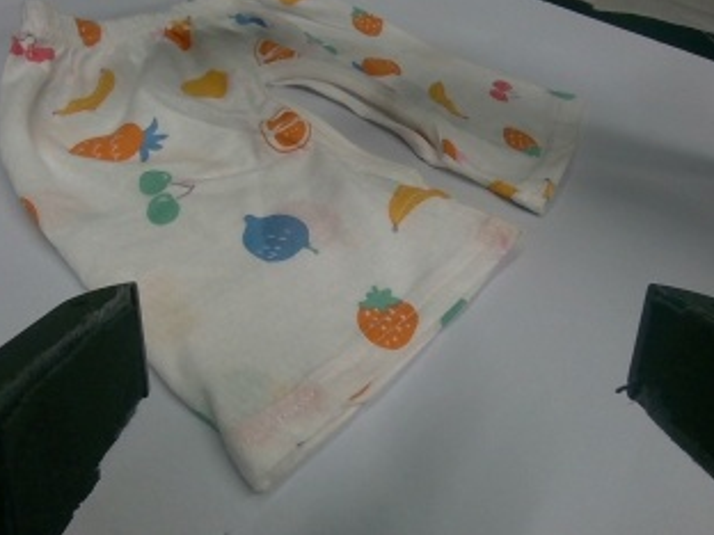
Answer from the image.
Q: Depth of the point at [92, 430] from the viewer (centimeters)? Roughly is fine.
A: It's 7 centimeters away.
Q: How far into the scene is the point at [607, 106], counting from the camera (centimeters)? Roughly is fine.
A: Estimated at 37 centimeters.
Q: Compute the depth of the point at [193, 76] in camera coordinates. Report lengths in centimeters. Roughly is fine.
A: Looks like 28 centimeters.
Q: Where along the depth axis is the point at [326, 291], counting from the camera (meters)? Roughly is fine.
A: Roughly 0.19 meters.
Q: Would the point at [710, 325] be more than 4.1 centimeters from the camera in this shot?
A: yes
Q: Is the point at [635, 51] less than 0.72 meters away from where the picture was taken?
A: yes
